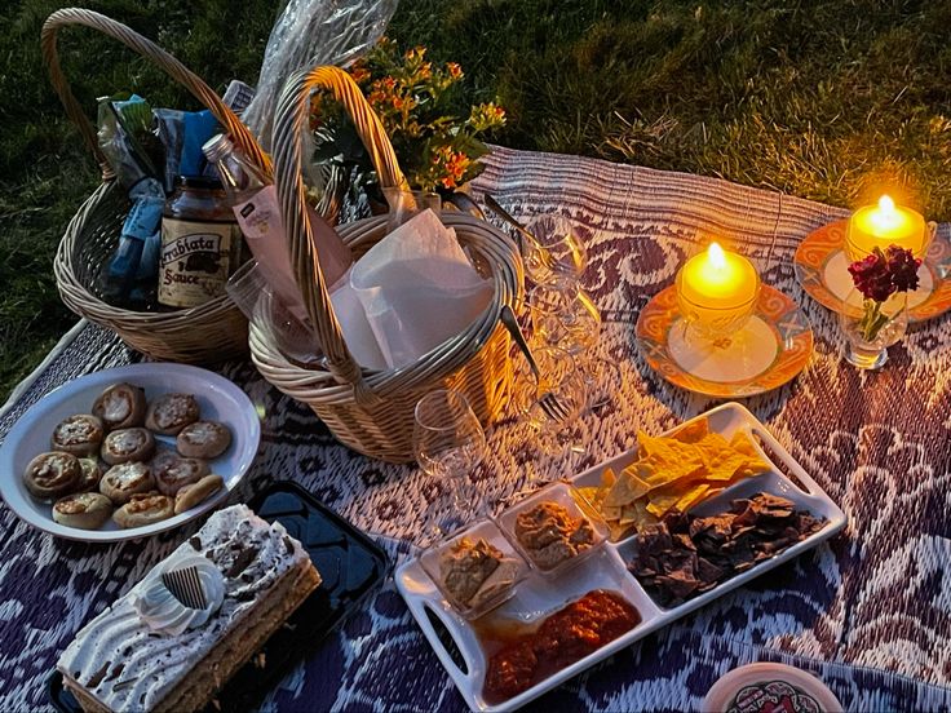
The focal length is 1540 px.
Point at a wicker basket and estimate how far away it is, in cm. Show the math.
Location: (344, 381)
Opposite edges: (305, 71), (410, 459)
Size in pixels = √((410 - 305)² + (459 - 71)²) = 402 px
Actual size ≈ 35.1 cm
Depth = focal length · actual size / size in pixels = 1540 · 35.1 / 402 = 134.5 cm
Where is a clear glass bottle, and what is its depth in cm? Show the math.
Location: (271, 225)
Opposite edges: (208, 141), (331, 289)
Size in pixels = √((331 - 208)² + (289 - 141)²) = 192 px
Actual size ≈ 17.5 cm
Depth = focal length · actual size / size in pixels = 1540 · 17.5 / 192 = 140.4 cm
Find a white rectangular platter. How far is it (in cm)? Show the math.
Location: (613, 570)
Opposite edges: (438, 655), (806, 477)
Size in pixels = √((806 - 438)² + (655 - 477)²) = 409 px
Actual size ≈ 35.1 cm
Depth = focal length · actual size / size in pixels = 1540 · 35.1 / 409 = 132.2 cm
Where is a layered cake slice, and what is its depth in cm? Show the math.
Location: (191, 619)
Opposite edges: (80, 702), (297, 541)
Size in pixels = √((297 - 80)² + (702 - 541)²) = 270 px
Actual size ≈ 21.9 cm
Depth = focal length · actual size / size in pixels = 1540 · 21.9 / 270 = 124.9 cm
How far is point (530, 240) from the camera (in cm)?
154.6
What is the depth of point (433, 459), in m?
1.369
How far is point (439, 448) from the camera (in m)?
1.366
